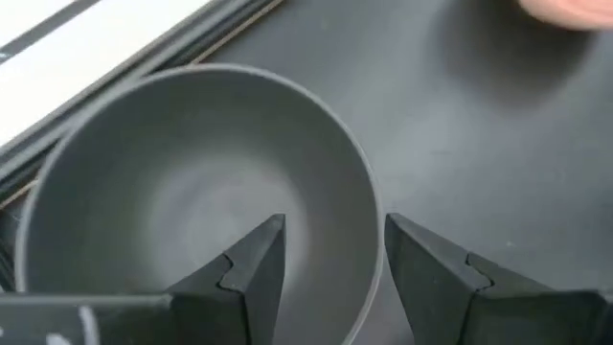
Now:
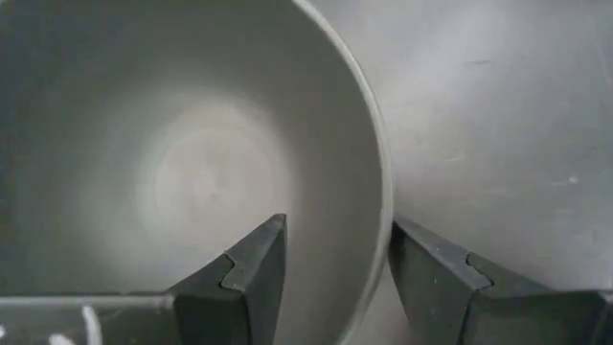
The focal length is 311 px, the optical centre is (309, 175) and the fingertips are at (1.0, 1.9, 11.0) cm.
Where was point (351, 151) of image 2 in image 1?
[348, 203]
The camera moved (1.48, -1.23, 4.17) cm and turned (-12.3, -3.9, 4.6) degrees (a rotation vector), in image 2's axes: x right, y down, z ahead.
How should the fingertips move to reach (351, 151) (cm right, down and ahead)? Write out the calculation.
Same point in image 1: (348, 203)
Lens distortion: small
Corrected for the turn = (348, 203) rotated by (12.3, 3.9, -4.6) degrees = (369, 132)
Parallax in y = 132 - 151 = -19 px
Pixels from centre = 132 - 175 = -43 px
Depth = (focal length × move down - pixels from centre × move ahead) / parallax = (311 × (-1.23) - (-43) × 4.17) / (-19) = (-382.53 - (-179.31)) / (-19) = -203.22 / (-19) = 10.7 cm
Right of the camera = (x - centre x) × depth / focal length = (351 - 309) × 10.7 / 311 = 1.4 cm
Down from the camera = (y - centre y) × depth / focal length = (151 - 175) × 10.7 / 311 = -0.8 cm
Offset = (right, down, depth) - fingertips = (1.4, -0.8, 10.7) - (1.0, 1.9, 11.0) = (0.4, -2.7, -0.3) cm
Is that point where the fingertips would close? no
